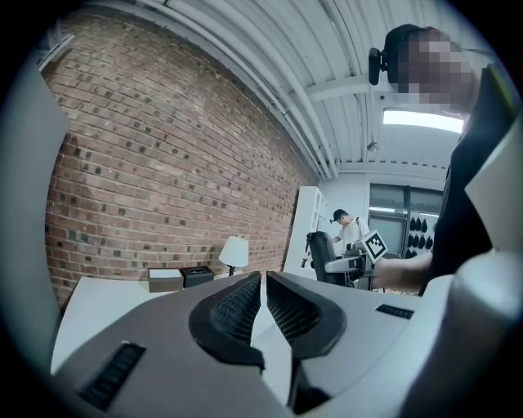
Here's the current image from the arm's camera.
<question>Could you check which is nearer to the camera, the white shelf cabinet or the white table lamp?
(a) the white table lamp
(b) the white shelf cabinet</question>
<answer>a</answer>
